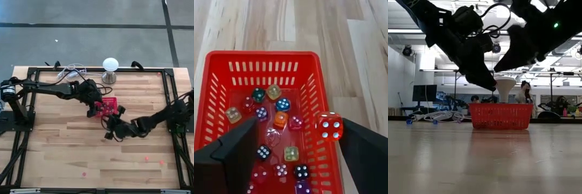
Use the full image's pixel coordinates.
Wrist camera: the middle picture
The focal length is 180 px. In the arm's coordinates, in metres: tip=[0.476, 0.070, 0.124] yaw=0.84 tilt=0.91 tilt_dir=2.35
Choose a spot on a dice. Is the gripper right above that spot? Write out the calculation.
Dice: pixel (330, 126)
Spot straight below the gripper: (287, 160)
Offset right in the image ≈ 0.015 m
Offset up in the image ≈ -0.004 m
Image right, in the arm's axes = (cos(yaw), sin(yaw)) = (cos(0.84), sin(0.84)) = (0.667, 0.745)
Image up, in the arm's axes = (-sin(yaw), cos(yaw)) = (-0.745, 0.667)
Move = offset right × image right + offset up × image up = 0.015 × (0.667, 0.745) + (-0.004) × (-0.745, 0.667) = (0.013, 0.009) m
New position = tip + move = (0.476, 0.070) + (0.013, 0.009) = (0.489, 0.079) m
Length of the move = √(0.013² + 0.009²) = 0.016 m
Lined up (within 0.02 m)? 0.016 < 0.02, so yes
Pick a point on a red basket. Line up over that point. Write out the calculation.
Red basket: pixel (265, 80)
Spot straight below the gripper: (287, 160)
Offset right in the image ≈ -0.026 m
Offset up in the image ≈ 0.088 m
Image right, in the arm's axes = (cos(yaw), sin(yaw)) = (cos(0.84), sin(0.84)) = (0.667, 0.745)
Image up, in the arm's axes = (-sin(yaw), cos(yaw)) = (-0.745, 0.667)
Move = offset right × image right + offset up × image up = -0.026 × (0.667, 0.745) + 0.088 × (-0.745, 0.667) = (-0.083, 0.039) m
New position = tip + move = (0.476, 0.070) + (-0.083, 0.039) = (0.393, 0.109) m
Length of the move = √((-0.083)² + 0.039²) = 0.092 m
Lined up before the move (within 0.02 m)? 0.092 ≥ 0.02, so no
